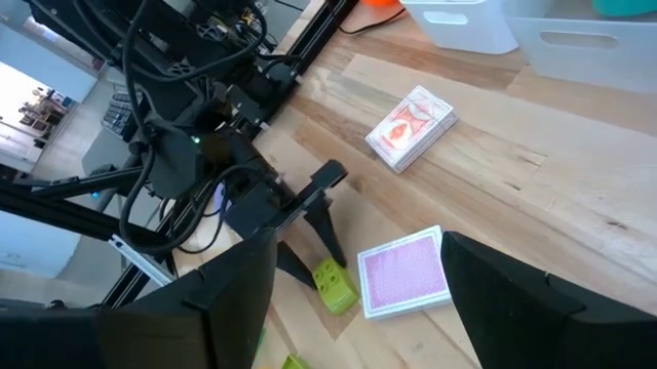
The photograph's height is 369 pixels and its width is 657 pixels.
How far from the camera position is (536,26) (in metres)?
0.268

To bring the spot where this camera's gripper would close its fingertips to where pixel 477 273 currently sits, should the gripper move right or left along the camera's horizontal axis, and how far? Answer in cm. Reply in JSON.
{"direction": "right", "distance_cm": 2.7}

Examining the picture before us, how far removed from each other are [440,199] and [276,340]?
249mm

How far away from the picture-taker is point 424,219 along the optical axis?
0.340 meters

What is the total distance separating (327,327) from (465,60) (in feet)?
1.132

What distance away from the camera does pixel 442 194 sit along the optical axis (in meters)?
0.340

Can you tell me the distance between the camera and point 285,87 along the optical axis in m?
0.609

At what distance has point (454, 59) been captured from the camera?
0.408 meters

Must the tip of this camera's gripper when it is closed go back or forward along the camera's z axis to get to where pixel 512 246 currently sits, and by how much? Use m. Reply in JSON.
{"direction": "forward", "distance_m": 0.168}

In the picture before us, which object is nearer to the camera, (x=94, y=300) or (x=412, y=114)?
(x=412, y=114)

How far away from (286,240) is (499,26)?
34.9cm

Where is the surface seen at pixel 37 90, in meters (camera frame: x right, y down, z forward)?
(-3.695, -1.212, 4.200)

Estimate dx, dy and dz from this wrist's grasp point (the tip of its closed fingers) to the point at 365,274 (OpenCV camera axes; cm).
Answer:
(2.7, 6.9, 22.3)

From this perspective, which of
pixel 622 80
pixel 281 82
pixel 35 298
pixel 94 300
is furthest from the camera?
pixel 35 298

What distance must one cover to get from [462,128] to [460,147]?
0.91 inches

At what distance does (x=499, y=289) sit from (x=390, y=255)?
253mm

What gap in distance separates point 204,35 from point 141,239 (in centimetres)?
37.7

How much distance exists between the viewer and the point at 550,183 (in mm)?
280

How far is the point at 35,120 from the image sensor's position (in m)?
4.254

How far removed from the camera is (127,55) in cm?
32.9

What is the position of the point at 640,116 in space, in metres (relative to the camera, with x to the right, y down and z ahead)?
(0.246, -0.055, 0.261)

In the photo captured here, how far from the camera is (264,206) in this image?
319mm

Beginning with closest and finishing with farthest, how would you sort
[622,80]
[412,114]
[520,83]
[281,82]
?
[622,80], [520,83], [412,114], [281,82]

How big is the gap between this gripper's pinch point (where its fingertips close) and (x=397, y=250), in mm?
224

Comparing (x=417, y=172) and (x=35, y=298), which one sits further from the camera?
(x=35, y=298)

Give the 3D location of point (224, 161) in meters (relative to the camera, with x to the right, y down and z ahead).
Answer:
(-0.107, -0.025, 0.344)

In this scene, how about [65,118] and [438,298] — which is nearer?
[438,298]
